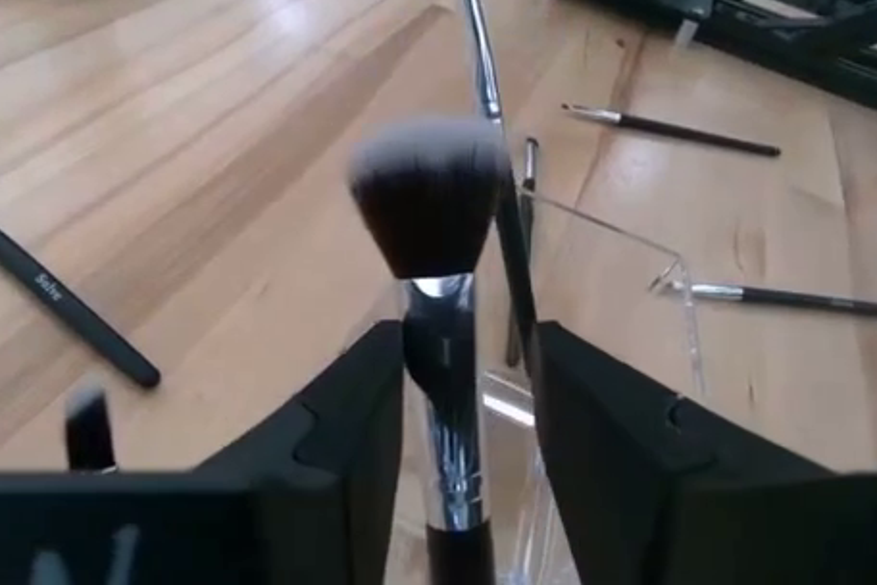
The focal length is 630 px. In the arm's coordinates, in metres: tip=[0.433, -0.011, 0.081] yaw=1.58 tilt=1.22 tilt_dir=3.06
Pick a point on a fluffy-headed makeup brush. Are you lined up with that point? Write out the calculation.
Fluffy-headed makeup brush: pixel (431, 258)
Where the gripper would land, going straight down: (470, 353)
Offset right in the picture ≈ -0.013 m
Offset up in the picture ≈ 0.000 m
Picture right, in the arm's axes = (cos(yaw), sin(yaw)) = (cos(1.58), sin(1.58)) = (-0.009, 1.000)
Picture up, in the arm's axes = (-sin(yaw), cos(yaw)) = (-1.000, -0.009)
Move = offset right · picture right + offset up · picture up = -0.013 · (-0.009, 1.000) + 0.000 · (-1.000, -0.009) = (0.000, -0.013) m
Goal = tip + move = (0.433, -0.011) + (0.000, -0.013) = (0.433, -0.024) m
Length of the move = √(0.000² + (-0.013)²) = 0.013 m
Lined up (within 0.02 m)? 0.013 < 0.02, so yes
